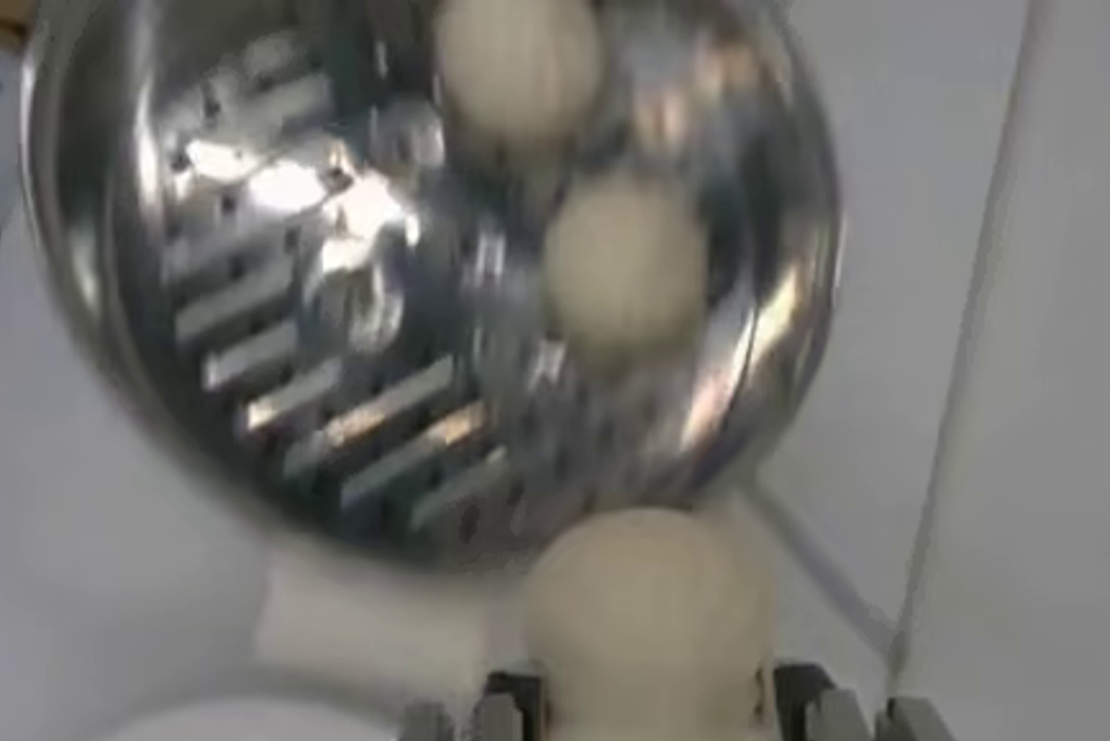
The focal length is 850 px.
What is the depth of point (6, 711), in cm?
43.5
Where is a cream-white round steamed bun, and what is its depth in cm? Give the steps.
Location: (516, 47)
Edge pixels: (439, 75), (603, 75)
Apparent span = 603 - 439 = 164 px
Physical span ≈ 7.1 cm
Depth = focal length × physical span / apparent span = 850 × 7.1 / 164 = 36.8 cm
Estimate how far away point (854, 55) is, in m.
0.619
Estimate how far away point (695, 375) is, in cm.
38.9
